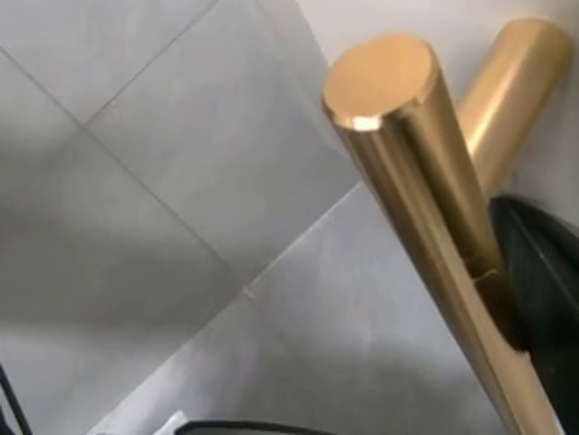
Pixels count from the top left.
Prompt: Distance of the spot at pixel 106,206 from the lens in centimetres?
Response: 63.8

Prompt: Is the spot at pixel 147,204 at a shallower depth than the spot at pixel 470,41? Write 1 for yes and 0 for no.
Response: 0

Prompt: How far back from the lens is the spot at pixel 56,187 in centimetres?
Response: 60.0

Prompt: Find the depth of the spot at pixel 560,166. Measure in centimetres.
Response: 34.0

